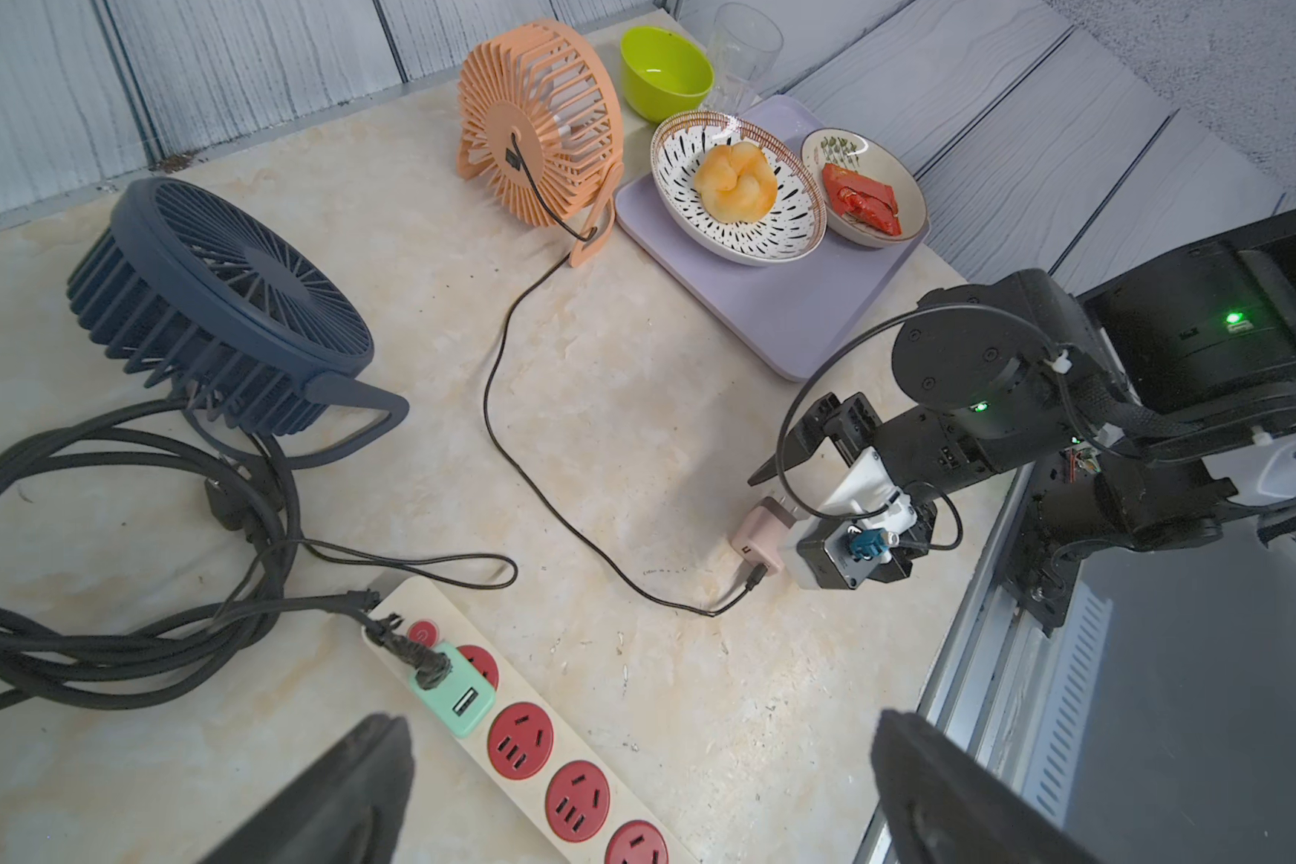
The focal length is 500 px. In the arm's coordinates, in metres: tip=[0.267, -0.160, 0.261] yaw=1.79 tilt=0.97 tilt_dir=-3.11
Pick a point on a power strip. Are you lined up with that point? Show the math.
Power strip: pixel (523, 744)
Spot straight below the gripper: (524, 721)
Gap right in the image ~ 0.001 m
Gap up in the image ~ -0.010 m
Image right, in the arm's axes = (cos(yaw), sin(yaw)) = (cos(1.79), sin(1.79)) = (-0.217, 0.976)
Image up, in the arm's axes = (-sin(yaw), cos(yaw)) = (-0.976, -0.217)
Move = gap right * image right + gap up * image up = 0.001 * (-0.217, 0.976) + (-0.010) * (-0.976, -0.217) = (0.010, 0.003) m
Target = tip + move = (0.267, -0.160) + (0.010, 0.003) = (0.277, -0.157) m
Length of the move = sqrt(0.010**2 + 0.003**2) = 0.010 m
Lined up (within 0.02 m)? 0.010 < 0.02, so yes
